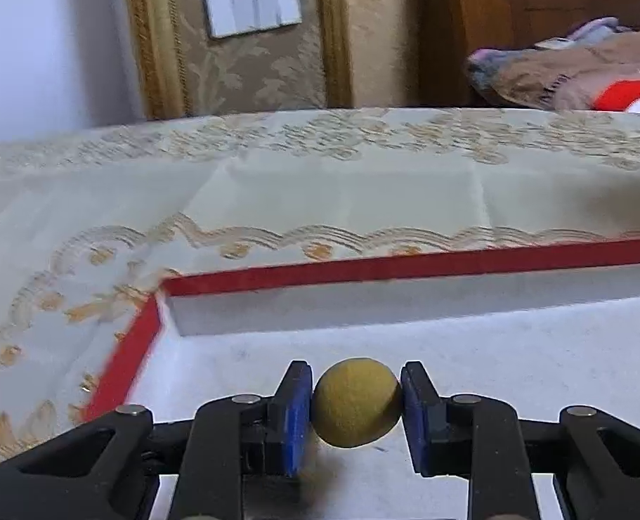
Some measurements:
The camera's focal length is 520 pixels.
the point at (375, 445) distance to camera: 19 cm
proximity winner the point at (289, 505) vs the point at (466, 290): the point at (289, 505)
the point at (603, 223) depth beyond the point at (278, 308): 7 cm
viewer distance to the point at (308, 277): 24 cm
depth at the point at (148, 318): 23 cm
